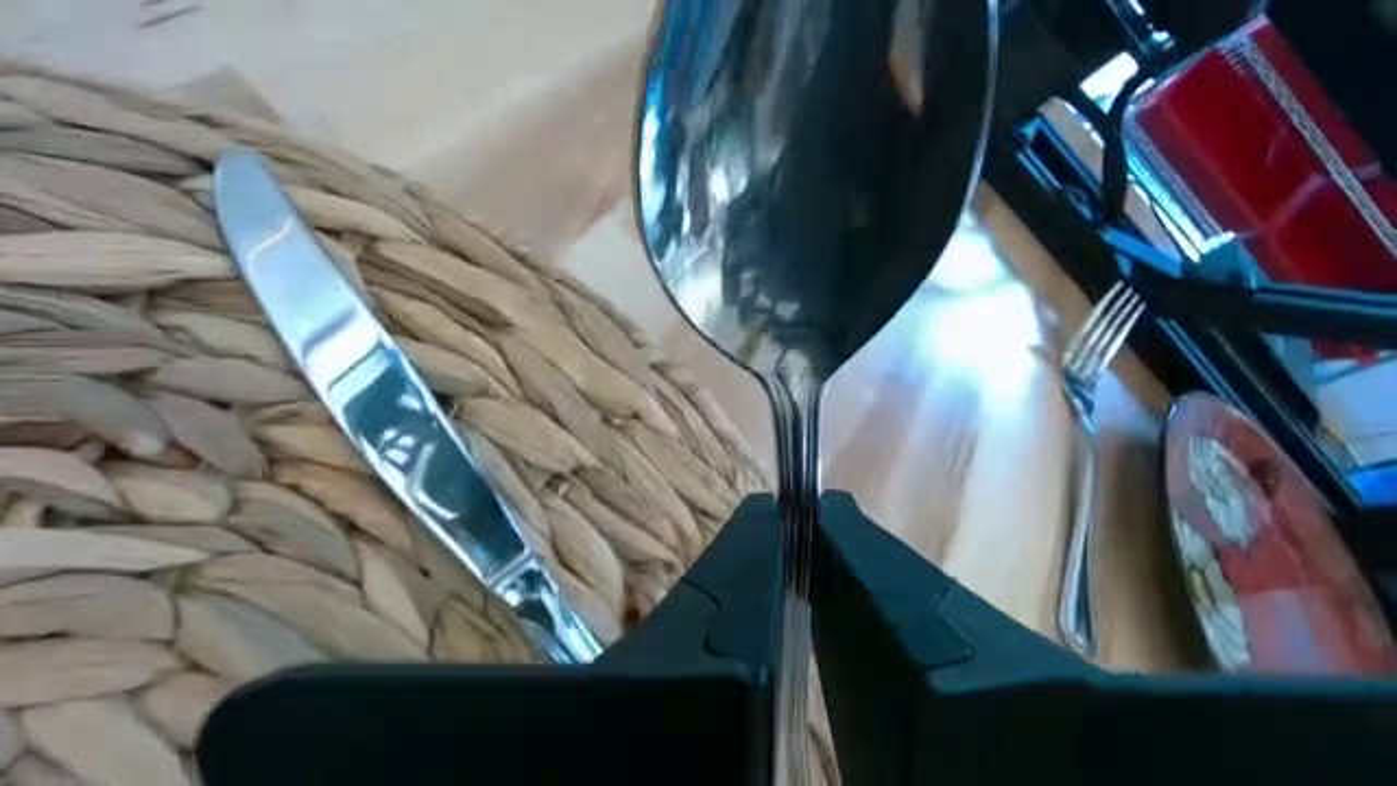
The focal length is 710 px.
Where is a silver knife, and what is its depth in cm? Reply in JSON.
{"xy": [361, 374], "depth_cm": 15.8}
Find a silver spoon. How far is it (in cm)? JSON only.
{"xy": [813, 143], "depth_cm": 9.5}
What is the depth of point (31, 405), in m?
0.128
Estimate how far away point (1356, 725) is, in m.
0.035
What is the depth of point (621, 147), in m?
0.230
